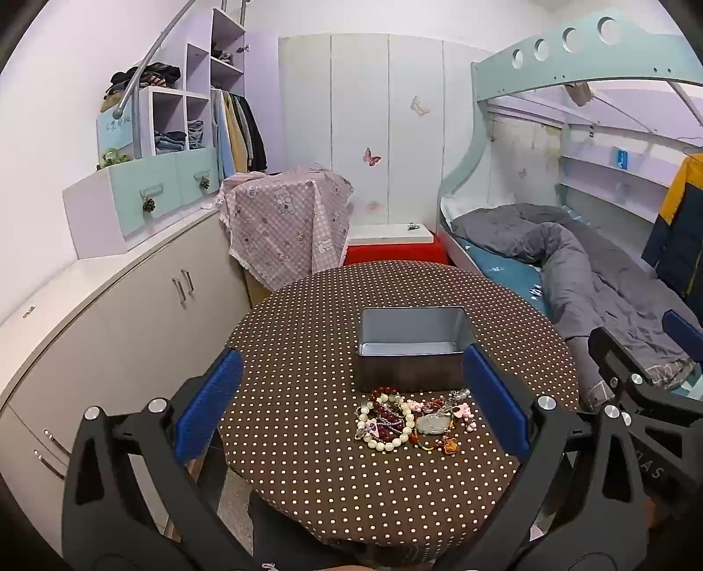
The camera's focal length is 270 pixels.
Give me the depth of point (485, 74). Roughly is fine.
1263mm
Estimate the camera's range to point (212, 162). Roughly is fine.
1162mm
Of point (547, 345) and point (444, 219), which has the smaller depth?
point (547, 345)
